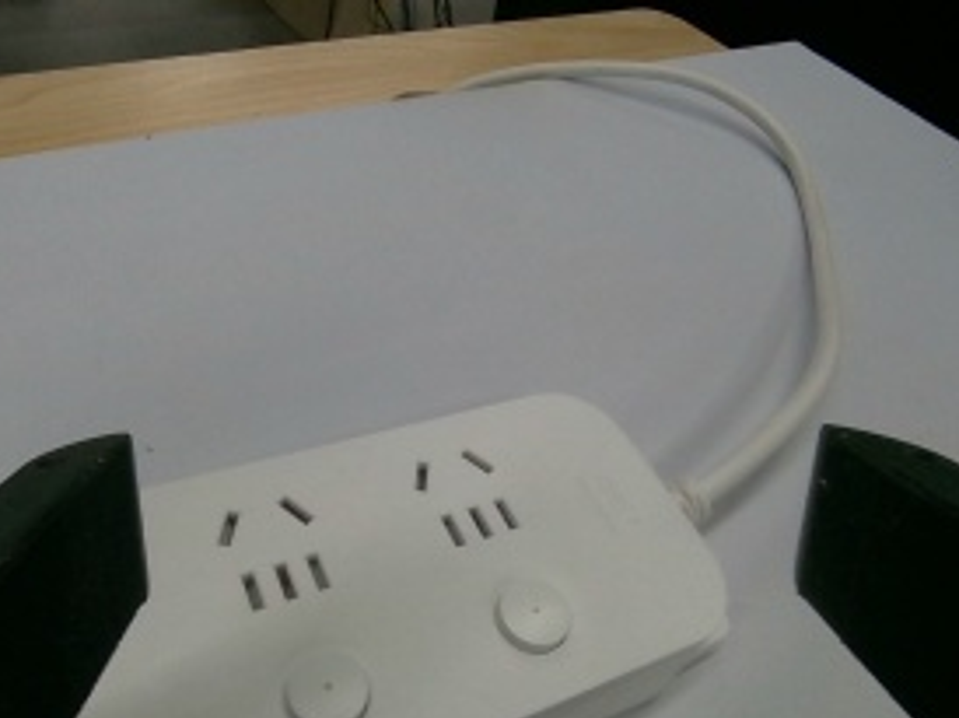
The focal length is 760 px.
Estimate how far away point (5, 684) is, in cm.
6.8
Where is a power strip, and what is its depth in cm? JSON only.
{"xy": [435, 586], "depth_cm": 14.6}
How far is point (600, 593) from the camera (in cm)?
15.1
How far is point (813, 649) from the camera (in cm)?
18.7
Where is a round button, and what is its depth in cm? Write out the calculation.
Location: (327, 688)
Opposite edges: (285, 695), (369, 695)
Size in the image = 369 - 285 = 84 px
True size: about 1.4 cm
Distance = focal length * true size / size in the image = 760 * 1.4 / 84 = 12.7 cm
